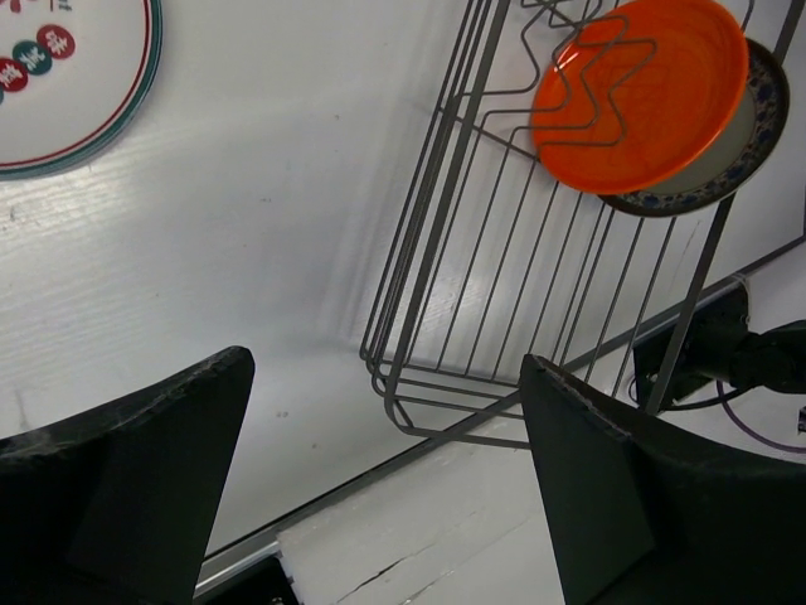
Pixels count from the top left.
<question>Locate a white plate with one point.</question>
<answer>(71, 82)</answer>
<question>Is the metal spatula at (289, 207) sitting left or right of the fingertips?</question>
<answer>I can't find the metal spatula in this picture.</answer>
